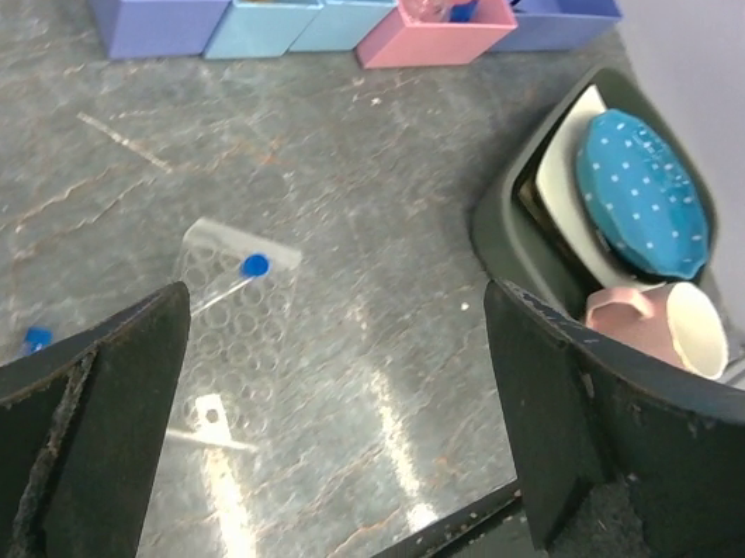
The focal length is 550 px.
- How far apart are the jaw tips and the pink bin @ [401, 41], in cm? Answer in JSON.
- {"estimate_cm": 38.1}
